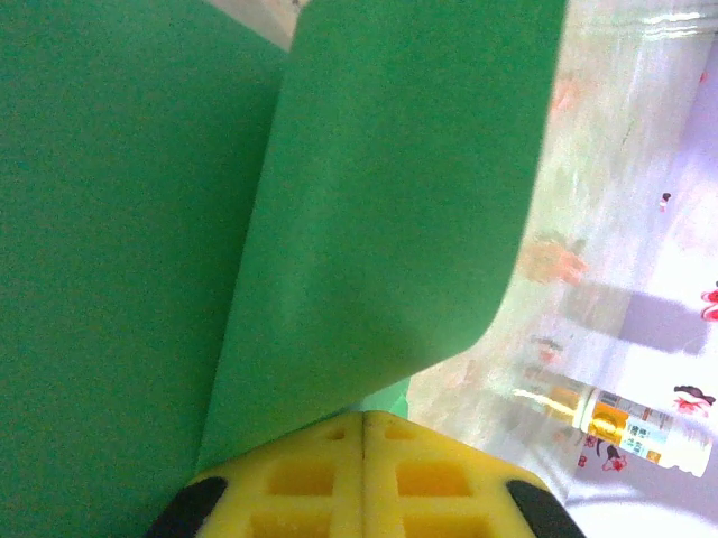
Looking at the point at (x=640, y=191) and the point at (x=433, y=493), the camera sits closer to the point at (x=433, y=493).
A string stretched from the point at (x=399, y=280) to the point at (x=640, y=191) would measure forty centimetres.
The point at (x=254, y=305) sits six centimetres from the camera.
Judging by eye, the point at (x=313, y=101) is six centimetres from the camera.
